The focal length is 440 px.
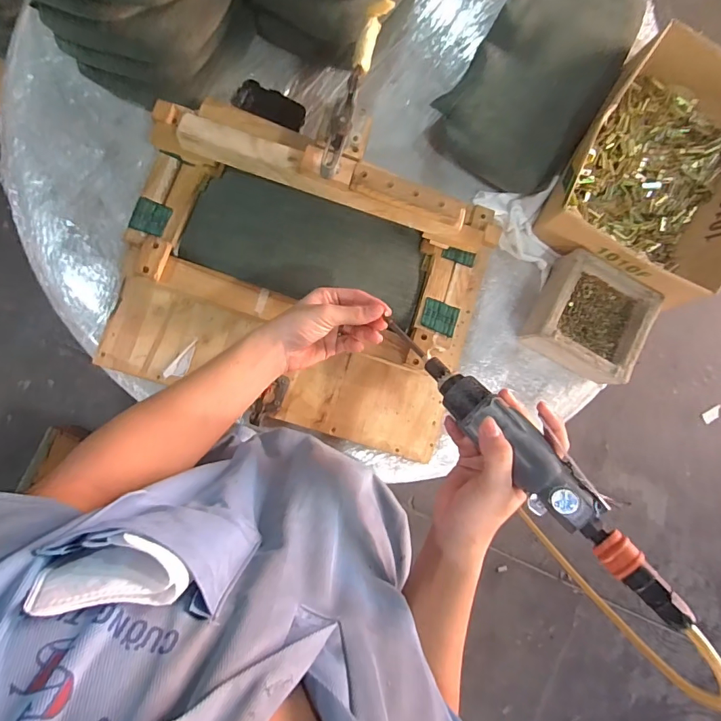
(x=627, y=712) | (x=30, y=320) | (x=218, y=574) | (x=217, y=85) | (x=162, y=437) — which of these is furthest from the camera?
(x=627, y=712)

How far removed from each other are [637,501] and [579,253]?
135.2 centimetres

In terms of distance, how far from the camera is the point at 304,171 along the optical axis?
58.8cm

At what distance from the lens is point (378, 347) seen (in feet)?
2.202

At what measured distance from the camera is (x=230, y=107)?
2.165ft

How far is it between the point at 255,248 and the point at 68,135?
0.356 metres

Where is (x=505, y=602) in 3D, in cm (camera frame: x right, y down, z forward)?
(50.8, 85.0, 153.7)

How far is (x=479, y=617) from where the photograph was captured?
1546 mm

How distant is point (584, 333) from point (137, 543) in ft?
2.449

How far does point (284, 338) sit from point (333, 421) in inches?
9.82

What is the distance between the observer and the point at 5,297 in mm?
1374

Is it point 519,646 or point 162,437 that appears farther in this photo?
point 519,646

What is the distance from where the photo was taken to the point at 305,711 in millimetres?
202

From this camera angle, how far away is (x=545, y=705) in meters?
1.531

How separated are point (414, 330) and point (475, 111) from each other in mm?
368

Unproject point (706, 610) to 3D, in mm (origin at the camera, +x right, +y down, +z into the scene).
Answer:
(1309, 947, 1658)

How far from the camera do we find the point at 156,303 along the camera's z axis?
66.2 centimetres

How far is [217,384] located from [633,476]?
1.726 meters

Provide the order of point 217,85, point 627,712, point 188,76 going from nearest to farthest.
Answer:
point 188,76 < point 217,85 < point 627,712

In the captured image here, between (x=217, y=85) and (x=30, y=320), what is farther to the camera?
(x=30, y=320)

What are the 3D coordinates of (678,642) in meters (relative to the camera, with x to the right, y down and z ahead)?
(1.140, 1.011, 1.570)

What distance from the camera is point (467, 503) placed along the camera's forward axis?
39.8cm
